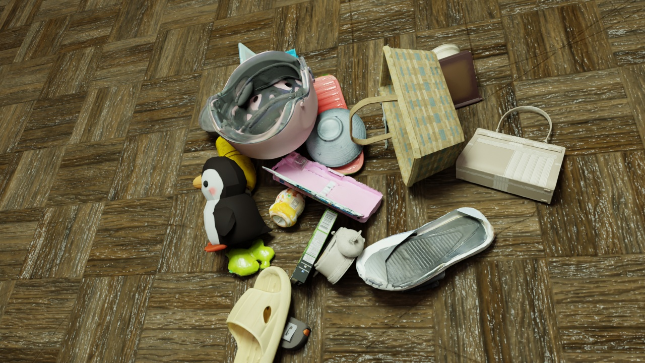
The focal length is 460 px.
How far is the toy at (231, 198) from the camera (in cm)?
95.6
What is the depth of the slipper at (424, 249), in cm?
84.7
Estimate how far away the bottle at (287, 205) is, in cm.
98.4
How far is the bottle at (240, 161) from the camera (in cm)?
106.6
